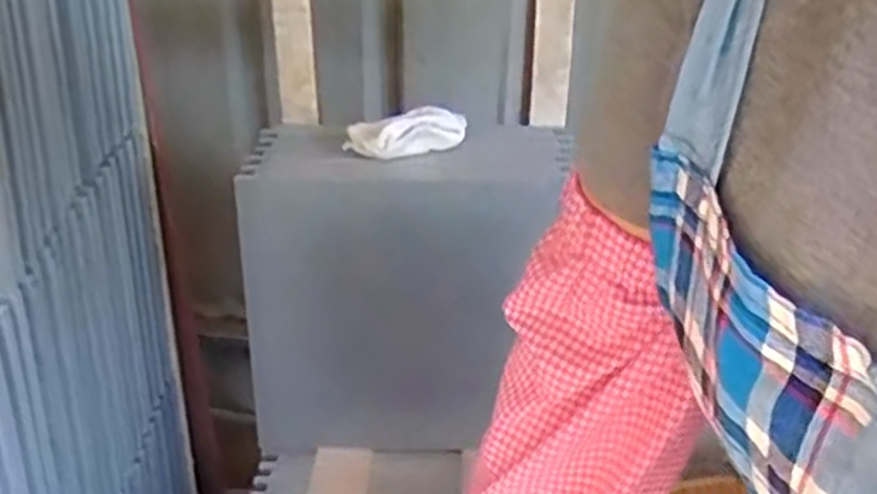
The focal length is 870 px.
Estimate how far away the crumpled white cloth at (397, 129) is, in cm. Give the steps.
Edges: (342, 144), (468, 124)
Physical span ≈ 12.7 cm
Span in pixels = √((468 − 342)² + (144 − 124)²) = 128 px
Distance = focal length × physical span / span in pixels = 870 × 12.7 / 128 = 86.3 cm
